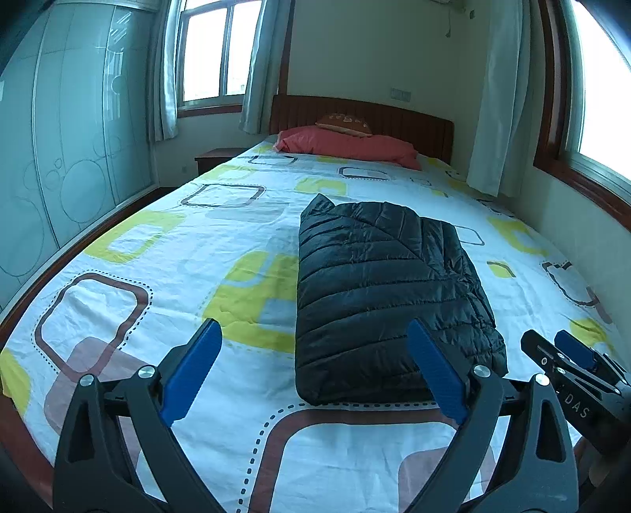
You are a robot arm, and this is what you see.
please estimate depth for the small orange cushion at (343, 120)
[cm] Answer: Roughly 140.8 cm from the viewpoint.
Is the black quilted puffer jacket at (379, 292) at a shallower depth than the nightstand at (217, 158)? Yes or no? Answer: Yes
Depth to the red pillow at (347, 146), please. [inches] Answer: Roughly 52.7 in.
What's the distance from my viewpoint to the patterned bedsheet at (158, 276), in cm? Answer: Roughly 35.4 cm.
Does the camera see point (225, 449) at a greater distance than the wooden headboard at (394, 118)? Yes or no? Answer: No
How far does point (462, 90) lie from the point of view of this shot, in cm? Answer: It's roughly 131.0 cm from the lens.
